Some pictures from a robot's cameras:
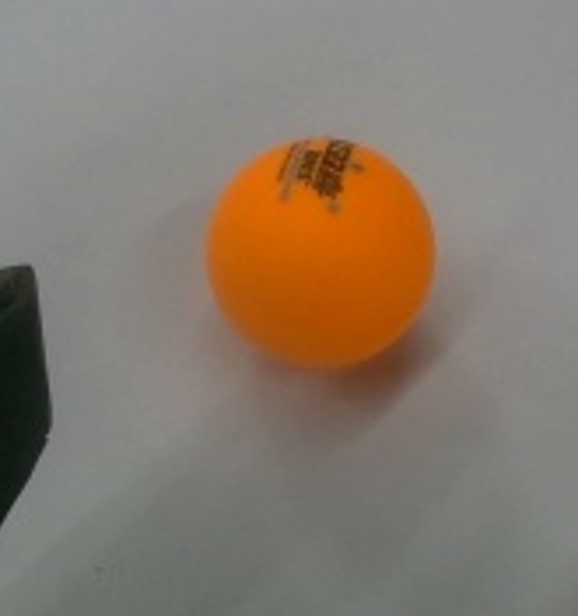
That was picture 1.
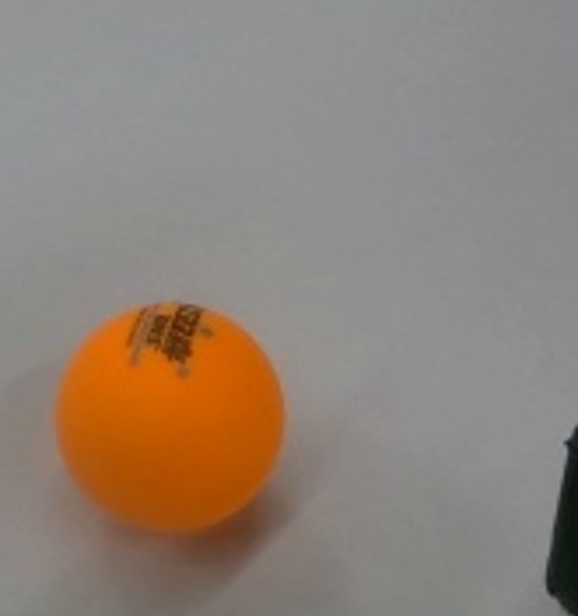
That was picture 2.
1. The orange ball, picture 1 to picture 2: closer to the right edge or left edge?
Left edge.
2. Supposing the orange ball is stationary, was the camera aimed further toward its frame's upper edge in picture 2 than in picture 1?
Yes.
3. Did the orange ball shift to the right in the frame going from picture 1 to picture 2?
No.
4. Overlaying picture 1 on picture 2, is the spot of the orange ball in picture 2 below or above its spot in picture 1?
Below.
